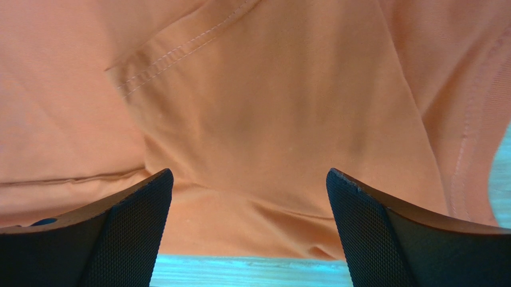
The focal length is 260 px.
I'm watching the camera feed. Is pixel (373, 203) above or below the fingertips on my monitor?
Pixel (373, 203) appears below the fingertips in the image.
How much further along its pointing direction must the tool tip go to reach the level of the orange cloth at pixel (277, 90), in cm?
Ignoring sideways offset, the orange cloth at pixel (277, 90) is ahead of the fingertips along the gripper's axis by 4.4 cm.
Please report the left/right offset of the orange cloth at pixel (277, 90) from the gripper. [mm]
Measured left/right from the fingertips, the orange cloth at pixel (277, 90) sits 16 mm to the right.
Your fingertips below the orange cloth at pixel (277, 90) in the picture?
Yes.
